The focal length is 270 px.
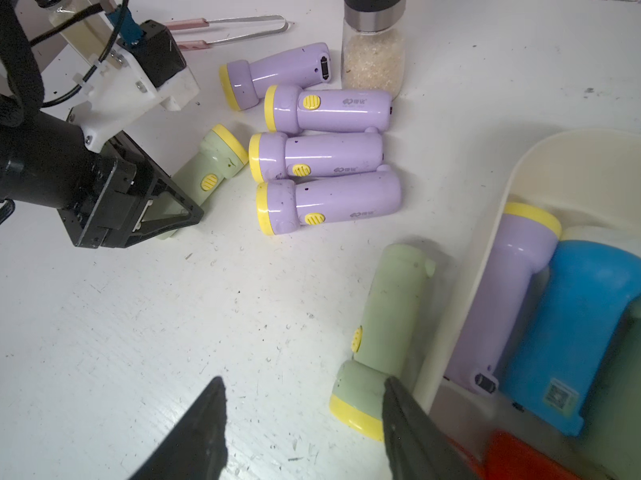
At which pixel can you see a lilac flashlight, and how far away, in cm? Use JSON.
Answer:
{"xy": [505, 290], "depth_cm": 18.4}

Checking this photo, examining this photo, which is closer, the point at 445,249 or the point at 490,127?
the point at 445,249

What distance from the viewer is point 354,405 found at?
16.8 cm

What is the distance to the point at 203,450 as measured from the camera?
0.07 m

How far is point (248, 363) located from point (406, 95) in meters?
0.29

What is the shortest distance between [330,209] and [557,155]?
0.15 m

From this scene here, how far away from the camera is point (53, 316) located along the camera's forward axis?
264mm

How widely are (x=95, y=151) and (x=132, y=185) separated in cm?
3.1

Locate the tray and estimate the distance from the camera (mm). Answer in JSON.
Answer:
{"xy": [473, 281], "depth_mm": 153}

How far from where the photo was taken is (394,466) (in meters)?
0.09

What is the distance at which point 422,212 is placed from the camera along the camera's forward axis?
9.78 inches

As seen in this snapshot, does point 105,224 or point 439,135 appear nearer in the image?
point 105,224

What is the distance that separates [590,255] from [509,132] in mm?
133

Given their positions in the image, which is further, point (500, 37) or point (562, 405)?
point (500, 37)

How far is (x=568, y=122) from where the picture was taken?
25.8 cm

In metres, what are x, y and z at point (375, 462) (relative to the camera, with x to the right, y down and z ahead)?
(0.038, 0.146, 0.194)

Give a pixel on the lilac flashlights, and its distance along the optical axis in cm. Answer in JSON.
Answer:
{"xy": [322, 155], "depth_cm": 24.2}

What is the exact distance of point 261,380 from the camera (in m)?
0.22

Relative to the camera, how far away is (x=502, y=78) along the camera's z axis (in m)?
0.28

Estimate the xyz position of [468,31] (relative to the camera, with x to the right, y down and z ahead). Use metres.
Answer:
(0.164, -0.217, 0.309)
